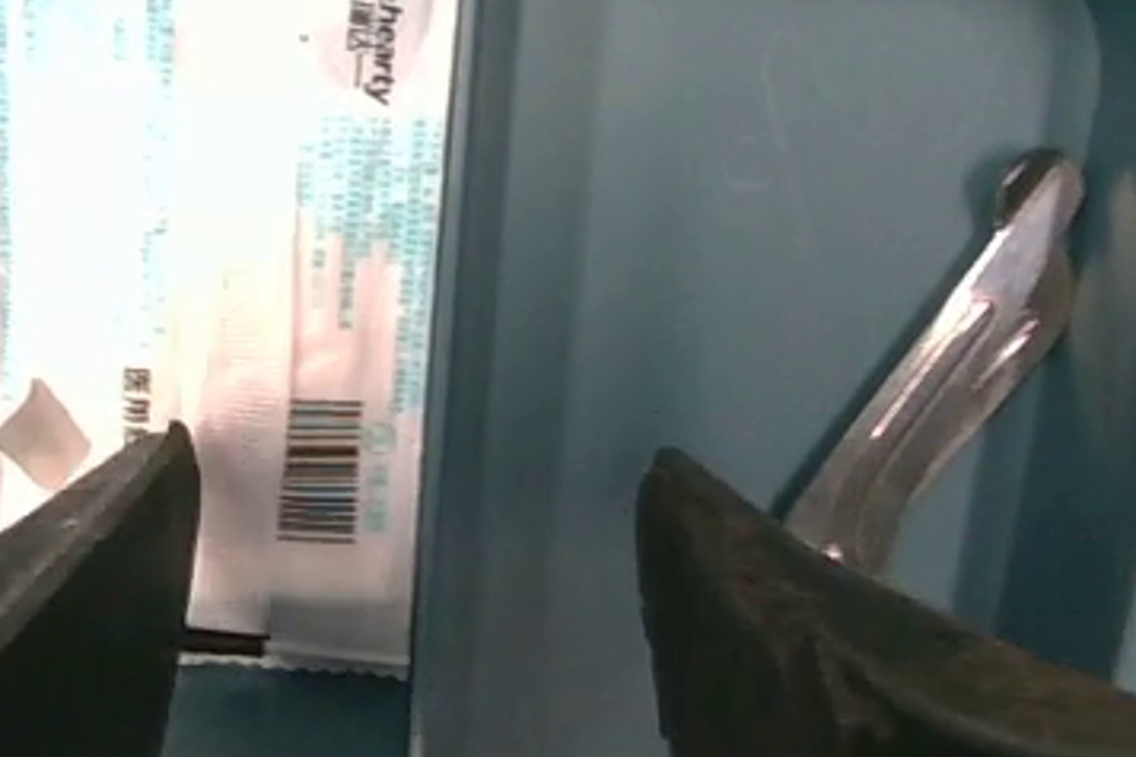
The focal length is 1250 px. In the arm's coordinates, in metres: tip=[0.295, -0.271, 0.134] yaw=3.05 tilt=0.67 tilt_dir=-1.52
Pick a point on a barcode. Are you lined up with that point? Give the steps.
Barcode: pixel (326, 430)
Where the gripper would land if lowered vertically: (411, 476)
Gap right in the picture ~ -0.010 m
Gap up in the picture ~ 0.005 m
Picture right, in the arm's axes = (cos(yaw), sin(yaw)) = (cos(3.05), sin(3.05)) = (-0.996, 0.091)
Picture up, in the arm's axes = (-sin(yaw), cos(yaw)) = (-0.091, -0.996)
Move = gap right * picture right + gap up * picture up = -0.010 * (-0.996, 0.091) + 0.005 * (-0.091, -0.996) = (0.010, -0.006) m
Target = tip + move = (0.295, -0.271) + (0.010, -0.006) = (0.305, -0.277) m
Distance to move = sqrt(0.010**2 + (-0.006)**2) = 0.012 m
Lined up (within 0.02 m)? 0.012 < 0.02, so yes
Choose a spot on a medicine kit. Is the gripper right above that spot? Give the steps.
Medicine kit: pixel (762, 55)
Where the gripper would land if lowered vertically: (411, 476)
Gap right in the picture ~ 0.041 m
Gap up in the picture ~ 0.049 m
Picture right, in the arm's axes = (cos(yaw), sin(yaw)) = (cos(3.05), sin(3.05)) = (-0.996, 0.091)
Picture up, in the arm's axes = (-sin(yaw), cos(yaw)) = (-0.091, -0.996)
Move = gap right * picture right + gap up * picture up = 0.041 * (-0.996, 0.091) + 0.049 * (-0.091, -0.996) = (-0.045, -0.045) m
Target = tip + move = (0.295, -0.271) + (-0.045, -0.045) = (0.250, -0.316) m
Distance to move = sqrt((-0.045)**2 + (-0.045)**2) = 0.064 m
Lined up (within 0.02 m)? 0.064 >= 0.02, so no
